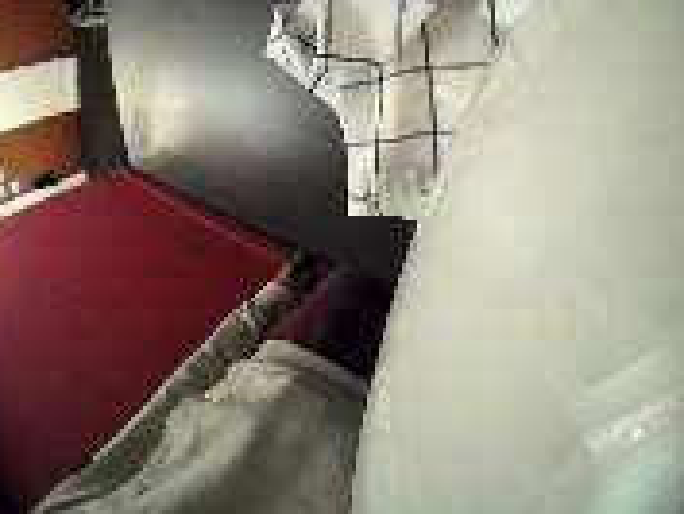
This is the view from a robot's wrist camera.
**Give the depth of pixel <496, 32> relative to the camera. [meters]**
About 0.159 m.

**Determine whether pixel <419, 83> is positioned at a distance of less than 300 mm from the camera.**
Yes.

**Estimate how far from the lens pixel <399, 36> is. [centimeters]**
Depth: 16.4 cm.

